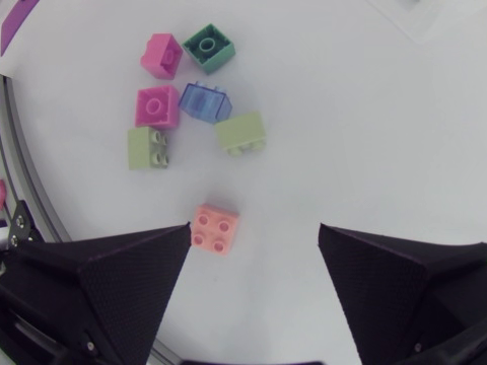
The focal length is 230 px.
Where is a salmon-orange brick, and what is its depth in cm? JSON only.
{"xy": [214, 228], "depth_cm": 16.3}
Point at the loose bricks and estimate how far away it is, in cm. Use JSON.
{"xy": [204, 100], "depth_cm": 15.4}
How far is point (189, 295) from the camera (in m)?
0.182
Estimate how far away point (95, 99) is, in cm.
18.9
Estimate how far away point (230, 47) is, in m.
0.164
